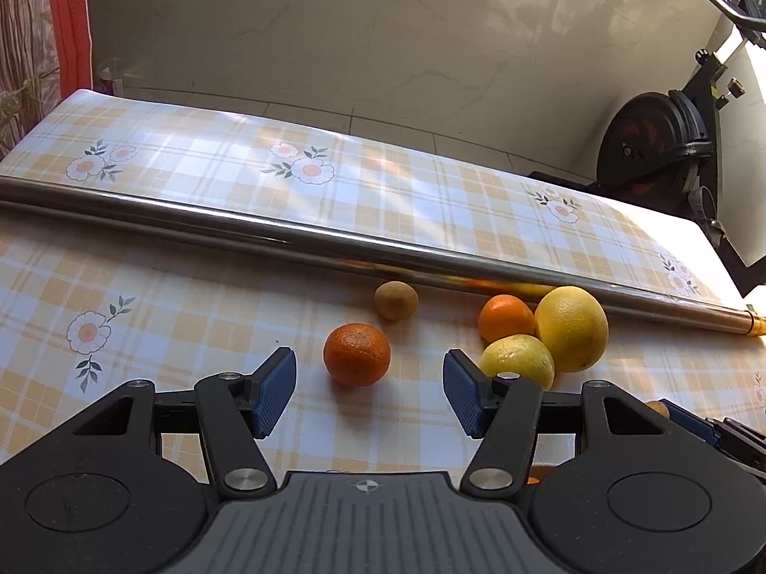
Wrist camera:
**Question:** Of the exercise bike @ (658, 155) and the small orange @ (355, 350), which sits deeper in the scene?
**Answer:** The exercise bike

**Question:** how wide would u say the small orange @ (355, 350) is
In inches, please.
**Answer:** 1.5 in

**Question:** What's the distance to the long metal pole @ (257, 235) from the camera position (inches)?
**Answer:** 10.7 in

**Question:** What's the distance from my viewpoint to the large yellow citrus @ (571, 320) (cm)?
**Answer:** 24.7 cm

